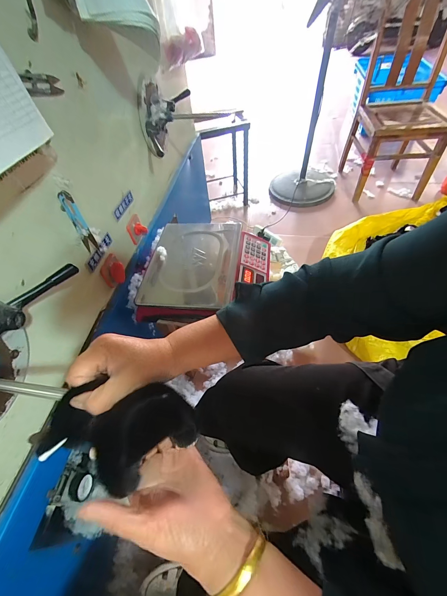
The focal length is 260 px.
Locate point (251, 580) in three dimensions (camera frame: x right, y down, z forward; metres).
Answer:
(0.022, 0.226, 0.209)

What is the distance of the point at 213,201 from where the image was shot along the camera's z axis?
1.66 meters

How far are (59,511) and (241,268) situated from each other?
67.5 cm

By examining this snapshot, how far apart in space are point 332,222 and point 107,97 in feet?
4.64

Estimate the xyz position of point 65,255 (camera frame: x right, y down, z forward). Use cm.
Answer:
(-28.2, -7.7, 46.7)

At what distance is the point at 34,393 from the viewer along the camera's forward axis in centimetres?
28.1

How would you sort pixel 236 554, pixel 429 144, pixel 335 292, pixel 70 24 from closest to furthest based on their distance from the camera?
pixel 236 554, pixel 335 292, pixel 70 24, pixel 429 144

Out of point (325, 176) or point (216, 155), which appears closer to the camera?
point (325, 176)

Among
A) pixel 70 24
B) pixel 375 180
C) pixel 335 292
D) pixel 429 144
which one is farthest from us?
pixel 375 180

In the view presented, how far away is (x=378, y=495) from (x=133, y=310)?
586 mm

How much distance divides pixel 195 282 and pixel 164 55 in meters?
0.65

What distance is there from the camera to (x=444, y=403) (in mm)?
183

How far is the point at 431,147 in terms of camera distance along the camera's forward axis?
59.48 inches

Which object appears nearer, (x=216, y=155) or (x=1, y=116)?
(x=1, y=116)

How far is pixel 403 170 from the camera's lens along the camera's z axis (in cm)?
188.2

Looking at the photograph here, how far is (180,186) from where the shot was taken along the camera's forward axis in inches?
58.54

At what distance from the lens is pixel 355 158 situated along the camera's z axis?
6.324 ft

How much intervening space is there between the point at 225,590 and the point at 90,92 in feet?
2.42

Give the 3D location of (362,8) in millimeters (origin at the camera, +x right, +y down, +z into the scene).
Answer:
(658, -1373, 1242)

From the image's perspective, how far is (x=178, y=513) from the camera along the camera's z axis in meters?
0.22

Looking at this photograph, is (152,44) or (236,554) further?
(152,44)

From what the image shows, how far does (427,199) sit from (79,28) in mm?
1984

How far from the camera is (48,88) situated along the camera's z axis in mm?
399
